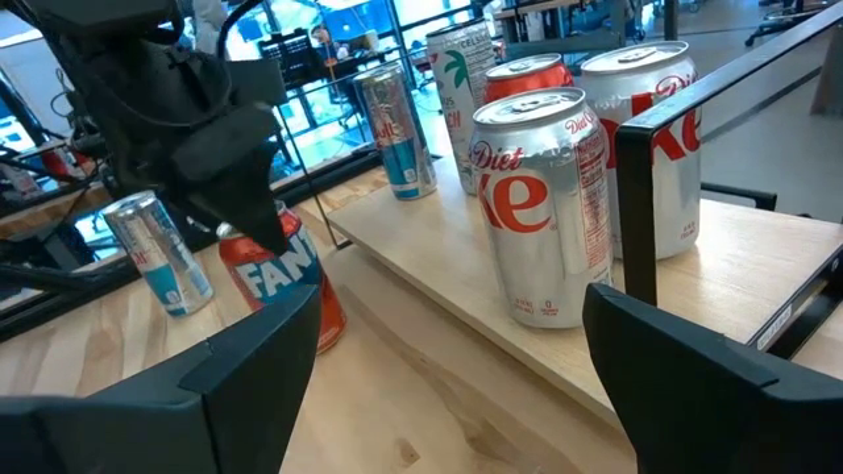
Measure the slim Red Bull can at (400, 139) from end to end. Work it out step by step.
Real size ≈ 14.1 cm
Opposite edges: (375, 68), (421, 197)
Size in the image = √((421 - 375)² + (197 - 68)²) = 137 px
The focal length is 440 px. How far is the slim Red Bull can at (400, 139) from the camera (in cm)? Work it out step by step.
Depth = focal length × real size / size in the image = 440 × 14.1 / 137 = 45.3 cm
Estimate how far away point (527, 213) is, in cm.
21.1
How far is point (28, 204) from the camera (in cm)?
135.4
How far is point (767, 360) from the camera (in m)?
0.07
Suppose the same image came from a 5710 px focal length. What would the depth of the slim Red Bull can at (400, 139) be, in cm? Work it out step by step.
Depth = focal length × real size / size in the image = 5710 × 14.1 / 137 = 587.7 cm
